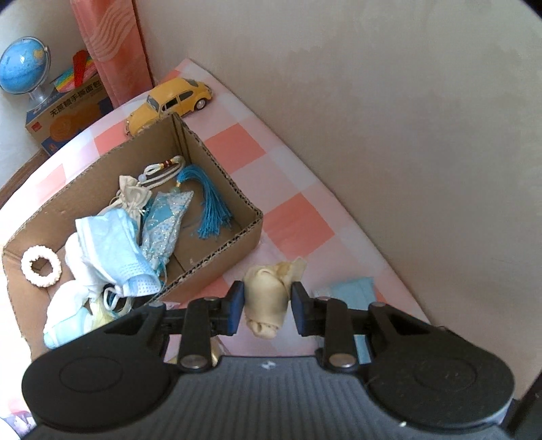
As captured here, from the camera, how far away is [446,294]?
0.627ft

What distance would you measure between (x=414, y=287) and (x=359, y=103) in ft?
0.62

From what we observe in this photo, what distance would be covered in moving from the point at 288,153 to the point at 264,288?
183mm

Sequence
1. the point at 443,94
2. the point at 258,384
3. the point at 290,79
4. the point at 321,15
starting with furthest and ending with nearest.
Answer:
the point at 290,79 → the point at 321,15 → the point at 443,94 → the point at 258,384

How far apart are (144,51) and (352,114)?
2.332ft

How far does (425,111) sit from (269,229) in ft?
0.57

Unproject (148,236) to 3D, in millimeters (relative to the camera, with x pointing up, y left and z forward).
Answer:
(-7, 101, 196)

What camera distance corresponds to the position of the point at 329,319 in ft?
0.28

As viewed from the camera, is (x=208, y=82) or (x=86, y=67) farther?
(x=86, y=67)

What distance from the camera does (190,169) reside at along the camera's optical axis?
23.7cm

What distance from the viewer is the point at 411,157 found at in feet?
0.52

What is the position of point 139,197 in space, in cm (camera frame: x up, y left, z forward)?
(2.7, 11.8, 20.8)

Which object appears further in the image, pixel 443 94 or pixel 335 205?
pixel 335 205

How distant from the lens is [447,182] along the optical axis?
0.462 ft

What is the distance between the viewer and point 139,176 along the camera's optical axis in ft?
0.68

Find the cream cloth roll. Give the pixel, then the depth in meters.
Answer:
(265, 298), 0.144 meters

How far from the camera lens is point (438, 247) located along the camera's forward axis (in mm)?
178

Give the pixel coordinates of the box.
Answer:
(216, 169)

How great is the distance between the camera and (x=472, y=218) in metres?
0.13
